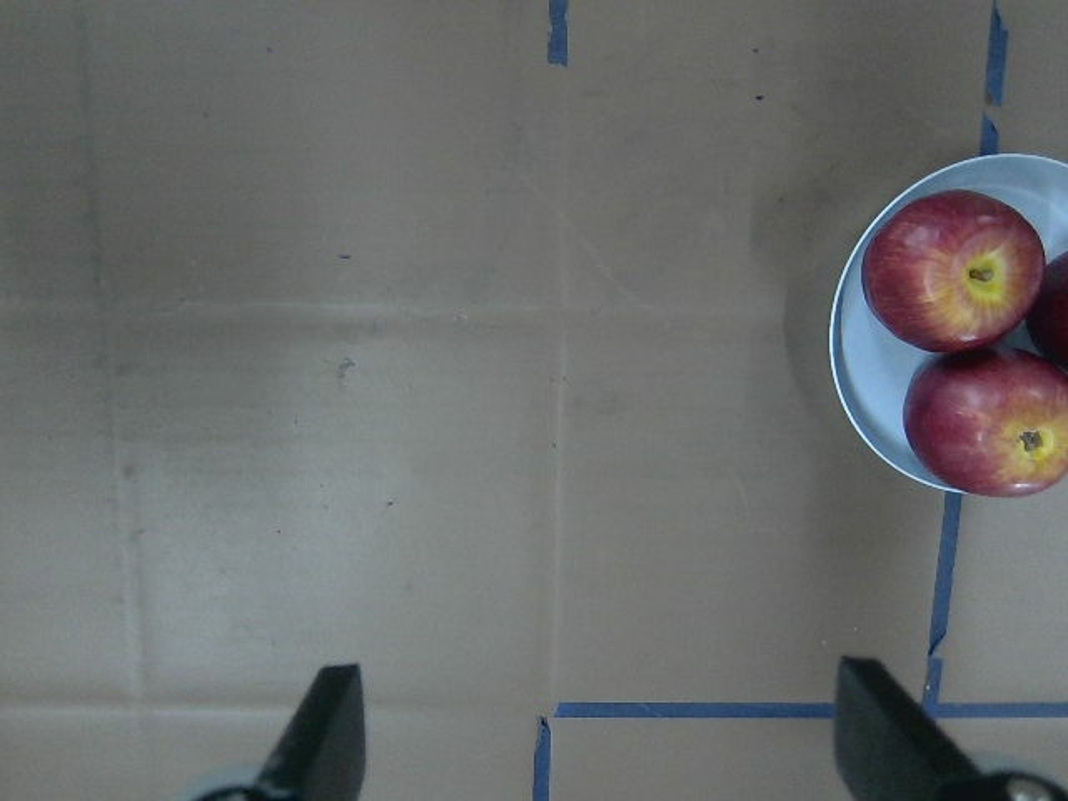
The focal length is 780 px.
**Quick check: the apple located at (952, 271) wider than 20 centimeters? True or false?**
false

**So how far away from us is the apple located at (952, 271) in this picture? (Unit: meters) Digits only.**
0.360

